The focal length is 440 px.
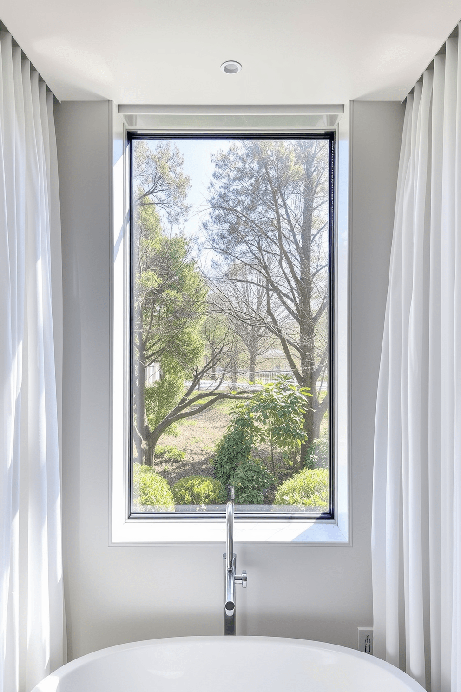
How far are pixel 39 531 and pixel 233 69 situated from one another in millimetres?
1581

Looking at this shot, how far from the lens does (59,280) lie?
62.1 inches

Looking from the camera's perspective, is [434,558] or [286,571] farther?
[286,571]

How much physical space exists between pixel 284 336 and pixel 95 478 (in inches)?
37.1

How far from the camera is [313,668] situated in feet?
4.74

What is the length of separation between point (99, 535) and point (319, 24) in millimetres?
1792

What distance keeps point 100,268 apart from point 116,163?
41 centimetres

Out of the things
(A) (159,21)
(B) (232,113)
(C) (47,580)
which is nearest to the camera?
(A) (159,21)

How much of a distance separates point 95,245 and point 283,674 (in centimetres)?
163

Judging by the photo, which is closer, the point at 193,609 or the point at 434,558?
the point at 434,558

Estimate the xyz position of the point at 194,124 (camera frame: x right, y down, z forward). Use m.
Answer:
(-0.15, -0.90, 1.77)

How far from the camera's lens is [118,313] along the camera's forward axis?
66.4 inches

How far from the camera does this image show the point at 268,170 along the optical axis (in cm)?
186

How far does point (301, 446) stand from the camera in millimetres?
1867

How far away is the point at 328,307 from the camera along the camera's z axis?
187 cm

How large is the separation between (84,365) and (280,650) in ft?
3.95

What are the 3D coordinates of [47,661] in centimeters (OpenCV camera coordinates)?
(-58, 101, 139)

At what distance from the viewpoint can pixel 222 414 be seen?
1.88 meters

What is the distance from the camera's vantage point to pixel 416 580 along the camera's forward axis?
136 cm

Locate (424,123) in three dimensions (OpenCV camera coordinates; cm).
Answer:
(62, -71, 139)

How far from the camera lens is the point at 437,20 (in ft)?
3.87

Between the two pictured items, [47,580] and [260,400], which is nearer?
[47,580]

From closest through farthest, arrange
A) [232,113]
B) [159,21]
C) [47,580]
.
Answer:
1. [159,21]
2. [47,580]
3. [232,113]
